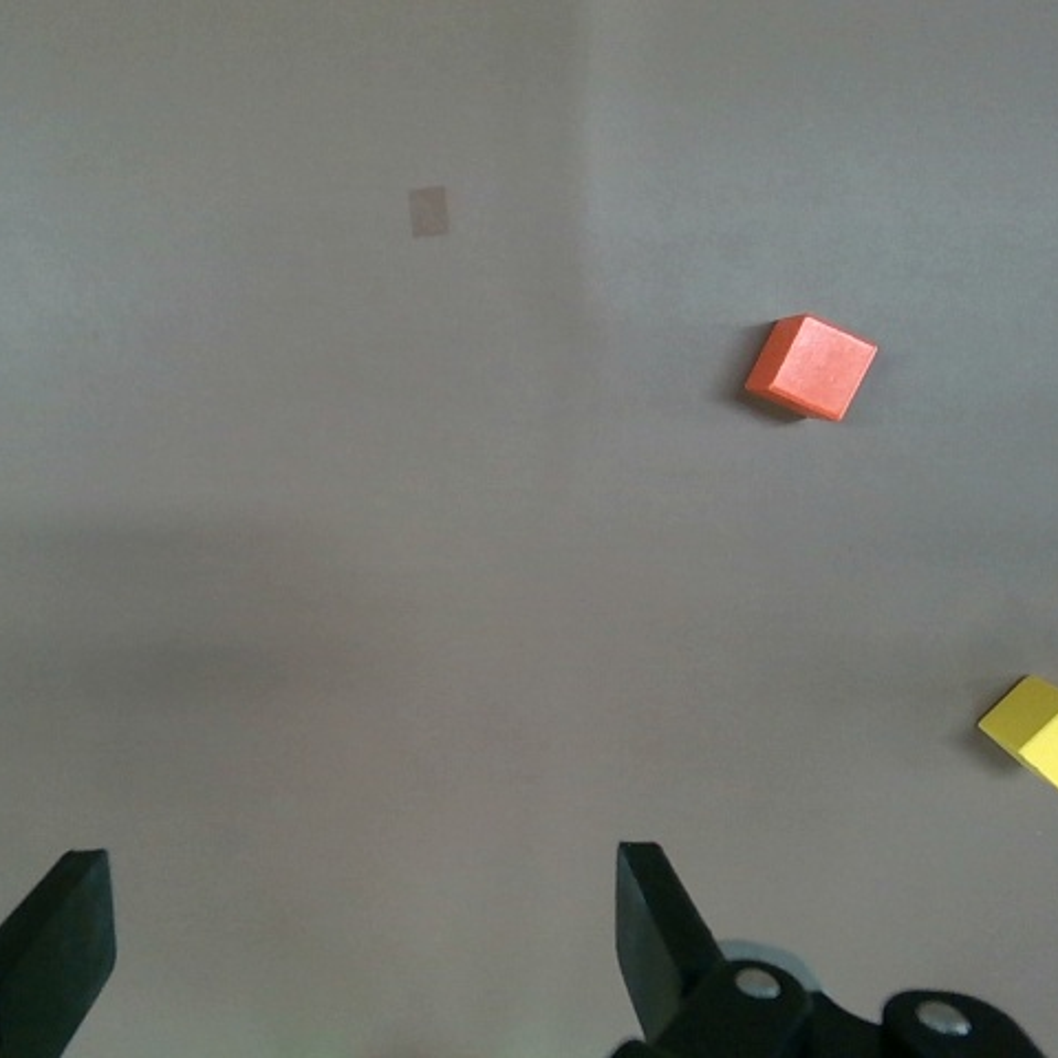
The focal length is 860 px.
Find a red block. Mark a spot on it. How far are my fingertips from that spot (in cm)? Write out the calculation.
Where the fingertips would meet: at (369, 861), depth ≈ 16.4 cm
Red block: at (810, 369), depth ≈ 50.9 cm
Forward = object depth − fingertip depth = 50.9 − 16.4 = 34.5 cm
Right of the fingertips ≈ 24.2 cm
Down from the fingertips ≈ -16.4 cm
Straight-line distance = √(forward² + right² + down²) = √(34.5² + 24.2² + (-16.4)²) = 45.2 cm
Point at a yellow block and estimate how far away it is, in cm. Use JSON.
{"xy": [1050, 732], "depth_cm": 54.6}
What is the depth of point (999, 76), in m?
0.517
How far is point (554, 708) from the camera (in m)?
0.603
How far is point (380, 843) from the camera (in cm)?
62.8
